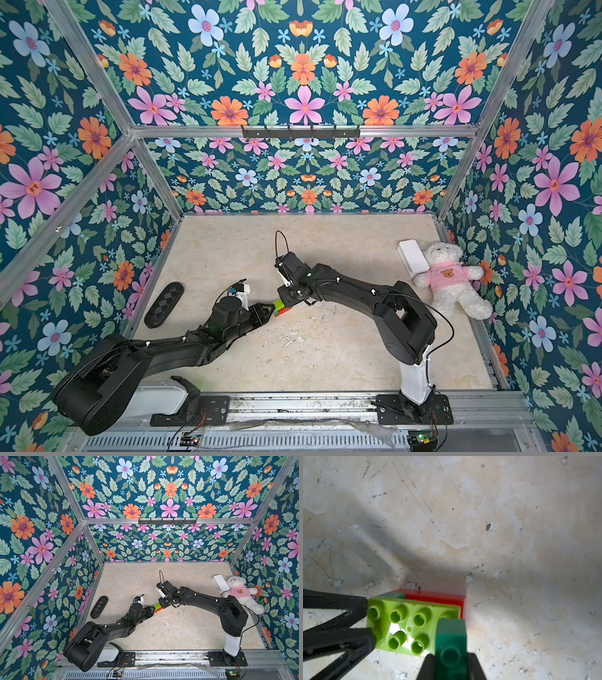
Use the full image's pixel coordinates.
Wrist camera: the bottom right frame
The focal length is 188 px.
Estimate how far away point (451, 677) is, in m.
0.08
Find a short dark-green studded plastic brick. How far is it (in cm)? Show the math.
Position in the image: (449, 640)
Endpoints: (436, 661), (467, 661)
Size in pixels = 467 - 436 = 31 px
Real size ≈ 1.3 cm
Depth = focal length · real size / size in pixels = 188 · 1.3 / 31 = 7.9 cm
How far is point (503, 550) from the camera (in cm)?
16.1
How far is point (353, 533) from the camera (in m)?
0.18
